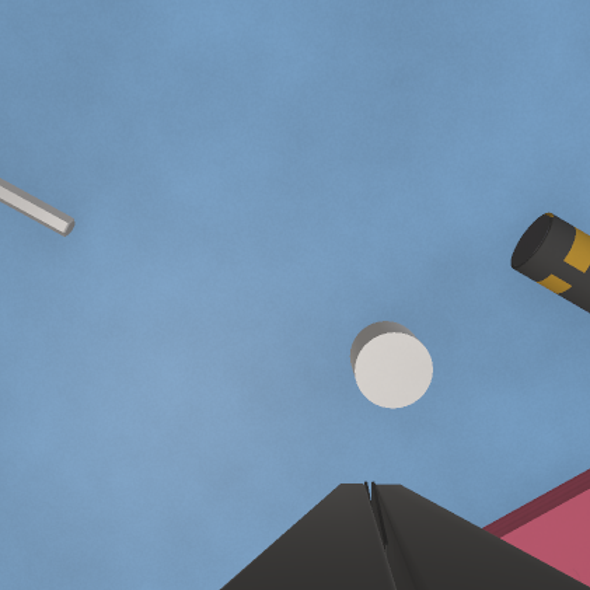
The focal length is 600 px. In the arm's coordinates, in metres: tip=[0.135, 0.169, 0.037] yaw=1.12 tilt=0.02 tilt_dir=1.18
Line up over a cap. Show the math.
Cap: at (390, 365)
Going straight down, the gripper lands at: (345, 393)
Gap right in the picture ≈ 0.011 m
Gap up in the picture ≈ 0.014 m
Picture right, in the arm's axes = (cos(yaw), sin(yaw)) = (cos(1.12), sin(1.12)) = (0.436, 0.900)
Picture up, in the arm's axes = (-sin(yaw), cos(yaw)) = (-0.900, 0.436)
Move = gap right * picture right + gap up * picture up = 0.011 * (0.436, 0.900) + 0.014 * (-0.900, 0.436) = (-0.008, 0.016) m
Target = tip + move = (0.135, 0.169) + (-0.008, 0.016) = (0.127, 0.185) m
Length of the move = sqrt((-0.008)^2 + 0.016^2) = 0.018 m
Lined up to begin with (within 0.02 m)? 0.018 < 0.02, so yes
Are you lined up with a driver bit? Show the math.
Driver bit: at (9, 194)
Going straight down, the gripper lands at: (345, 393)
Gap right in the picture ≈ -0.097 m
Gap up in the picture ≈ 0.062 m
Picture right, in the arm's axes = (cos(yaw), sin(yaw)) = (cos(1.12), sin(1.12)) = (0.436, 0.900)
Picture up, in the arm's axes = (-sin(yaw), cos(yaw)) = (-0.900, 0.436)
Move = gap right * picture right + gap up * picture up = -0.097 * (0.436, 0.900) + 0.062 * (-0.900, 0.436) = (-0.098, -0.060) m
Target = tip + move = (0.135, 0.169) + (-0.098, -0.060) = (0.037, 0.109) m
Length of the move = sqrt((-0.098)^2 + (-0.060)^2) = 0.115 m
Lined up (within 0.02 m)? 0.115 >= 0.02, so no
